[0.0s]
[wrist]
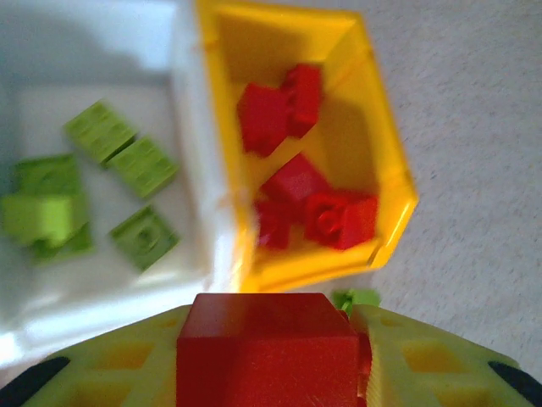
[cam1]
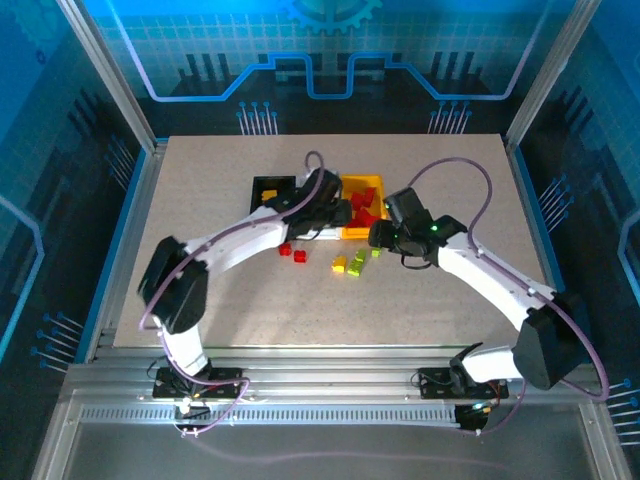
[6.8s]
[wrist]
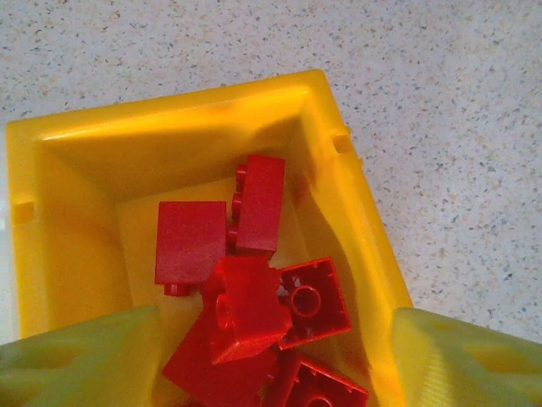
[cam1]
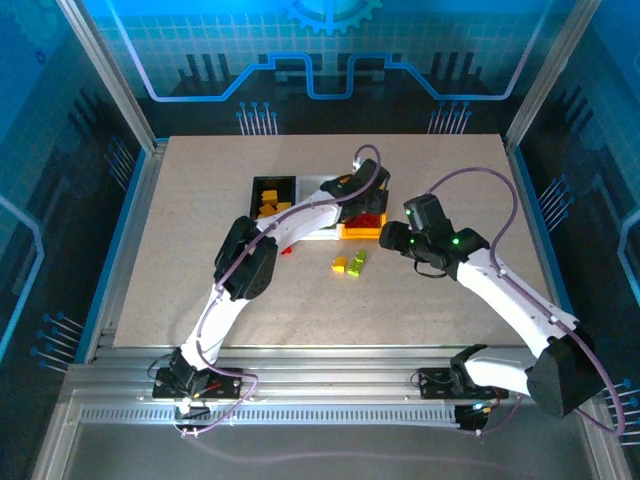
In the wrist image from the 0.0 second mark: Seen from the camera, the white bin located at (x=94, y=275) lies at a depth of 20.8 centimeters.
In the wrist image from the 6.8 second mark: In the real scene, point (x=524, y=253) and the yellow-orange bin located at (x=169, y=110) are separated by 22.3 centimeters, point to point.
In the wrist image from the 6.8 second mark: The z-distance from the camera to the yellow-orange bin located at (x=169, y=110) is 12.2 centimeters.
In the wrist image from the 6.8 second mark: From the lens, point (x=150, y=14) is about 22.6 centimeters away.
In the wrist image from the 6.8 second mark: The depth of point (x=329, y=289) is 14.3 centimeters.
